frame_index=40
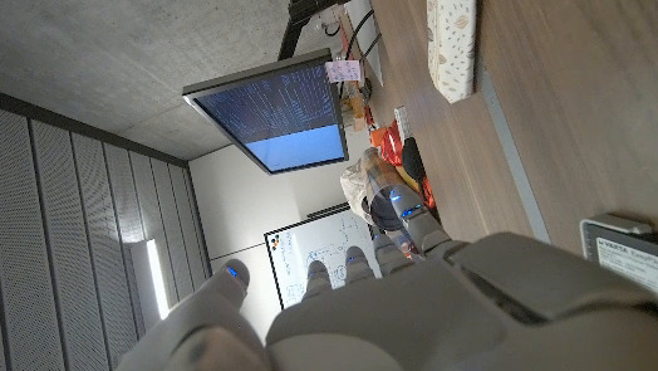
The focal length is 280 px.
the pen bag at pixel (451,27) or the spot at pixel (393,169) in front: The pen bag at pixel (451,27).
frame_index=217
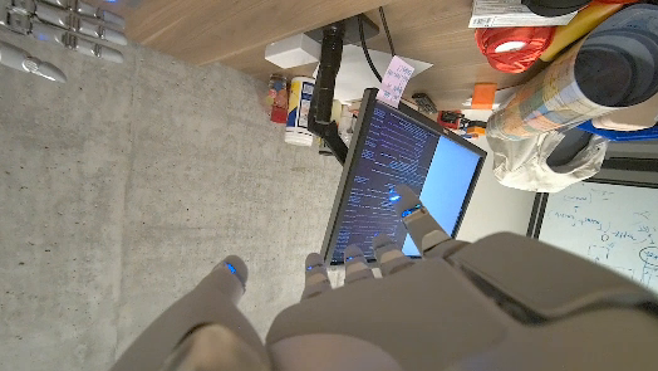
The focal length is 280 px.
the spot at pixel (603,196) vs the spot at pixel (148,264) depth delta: 2 feet.
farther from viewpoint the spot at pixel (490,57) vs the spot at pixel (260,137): The spot at pixel (260,137).
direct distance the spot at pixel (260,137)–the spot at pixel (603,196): 5 feet.
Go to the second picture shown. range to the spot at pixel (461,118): 5 feet.
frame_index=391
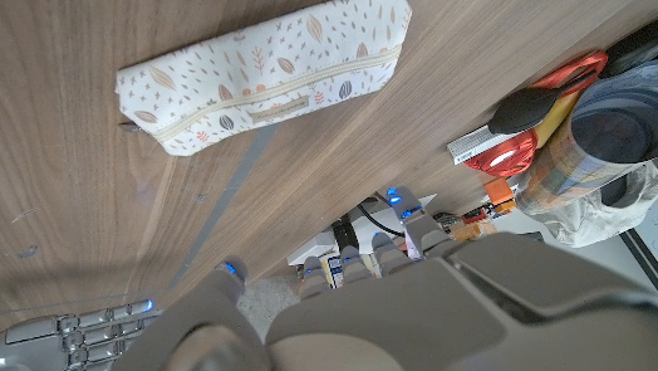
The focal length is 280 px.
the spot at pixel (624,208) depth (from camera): 4 feet.
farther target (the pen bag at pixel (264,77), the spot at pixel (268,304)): The spot at pixel (268,304).
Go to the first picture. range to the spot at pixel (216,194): 8 feet.
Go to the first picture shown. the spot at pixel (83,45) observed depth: 4 feet.
